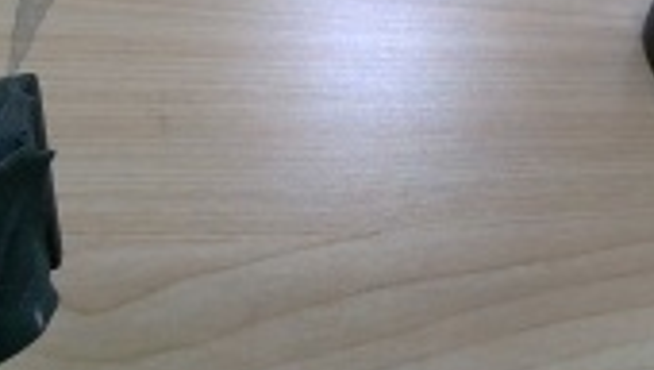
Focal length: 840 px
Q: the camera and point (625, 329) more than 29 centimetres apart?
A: no
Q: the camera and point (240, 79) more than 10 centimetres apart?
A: yes
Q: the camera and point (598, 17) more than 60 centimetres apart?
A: no
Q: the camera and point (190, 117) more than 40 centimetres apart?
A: no
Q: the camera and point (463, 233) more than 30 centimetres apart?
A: no
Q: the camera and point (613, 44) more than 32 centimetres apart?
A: no
